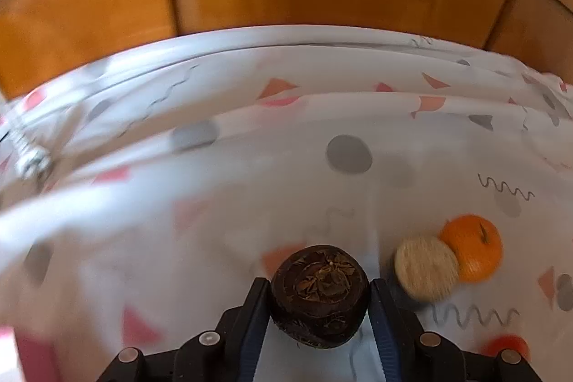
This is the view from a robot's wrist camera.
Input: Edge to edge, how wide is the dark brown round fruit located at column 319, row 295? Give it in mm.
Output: About 40mm
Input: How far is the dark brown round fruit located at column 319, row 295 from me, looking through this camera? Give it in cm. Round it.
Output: About 10cm
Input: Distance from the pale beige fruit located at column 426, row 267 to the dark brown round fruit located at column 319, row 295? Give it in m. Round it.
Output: About 0.05m
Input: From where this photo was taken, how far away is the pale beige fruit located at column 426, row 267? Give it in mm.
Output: About 124mm
